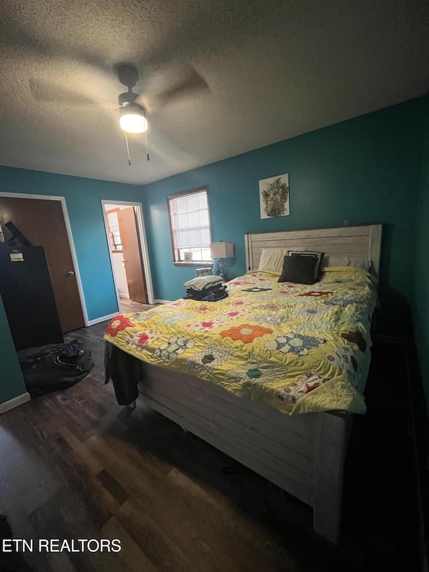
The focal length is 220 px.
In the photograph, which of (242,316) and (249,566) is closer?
(249,566)

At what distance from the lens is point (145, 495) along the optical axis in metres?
1.22

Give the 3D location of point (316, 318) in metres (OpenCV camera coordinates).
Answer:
(0.69, 0.22, 1.51)

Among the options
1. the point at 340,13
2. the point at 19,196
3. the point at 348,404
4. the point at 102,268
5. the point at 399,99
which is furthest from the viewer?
the point at 102,268

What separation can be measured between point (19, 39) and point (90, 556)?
8.67ft

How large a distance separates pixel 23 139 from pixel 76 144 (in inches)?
19.1

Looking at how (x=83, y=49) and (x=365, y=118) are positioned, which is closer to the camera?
(x=83, y=49)

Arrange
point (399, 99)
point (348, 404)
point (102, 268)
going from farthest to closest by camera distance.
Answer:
point (102, 268)
point (399, 99)
point (348, 404)

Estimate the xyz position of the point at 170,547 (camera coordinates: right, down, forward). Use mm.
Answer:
(-197, 1172, 1005)

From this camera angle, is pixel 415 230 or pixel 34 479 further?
pixel 415 230

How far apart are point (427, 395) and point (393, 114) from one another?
2.67 m

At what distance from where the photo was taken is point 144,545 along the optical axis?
3.33ft

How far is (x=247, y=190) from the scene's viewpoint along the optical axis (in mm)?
3438

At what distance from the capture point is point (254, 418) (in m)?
1.13

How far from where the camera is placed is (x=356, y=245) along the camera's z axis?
267 centimetres

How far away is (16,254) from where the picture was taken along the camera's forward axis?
2.75 meters

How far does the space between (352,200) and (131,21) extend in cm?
259

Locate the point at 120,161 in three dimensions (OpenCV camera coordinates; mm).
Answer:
(-1351, -1792, 3240)

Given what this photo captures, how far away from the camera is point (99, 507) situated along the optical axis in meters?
1.17

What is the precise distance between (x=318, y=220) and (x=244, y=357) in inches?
98.1

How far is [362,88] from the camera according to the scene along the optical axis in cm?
195

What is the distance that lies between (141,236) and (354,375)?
463 cm

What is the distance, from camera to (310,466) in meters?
1.00
